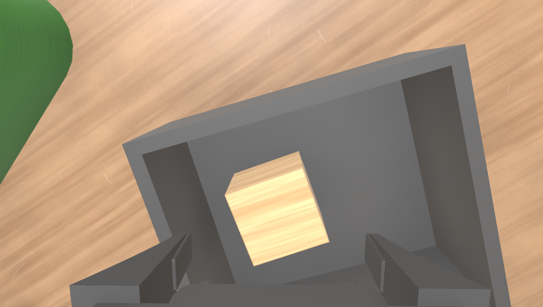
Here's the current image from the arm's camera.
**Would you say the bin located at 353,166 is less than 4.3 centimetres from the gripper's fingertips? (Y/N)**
N

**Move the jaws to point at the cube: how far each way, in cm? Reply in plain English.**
Move the gripper 0.1 centimetres to the left and 0.2 centimetres up.

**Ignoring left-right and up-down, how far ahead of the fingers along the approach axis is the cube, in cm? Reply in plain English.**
3.6 centimetres from the fingertips.

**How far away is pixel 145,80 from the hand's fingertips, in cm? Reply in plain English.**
Estimated at 12.7 centimetres.

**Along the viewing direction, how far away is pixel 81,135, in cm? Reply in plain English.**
It's 22.0 centimetres away.

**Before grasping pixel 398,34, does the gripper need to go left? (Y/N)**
N

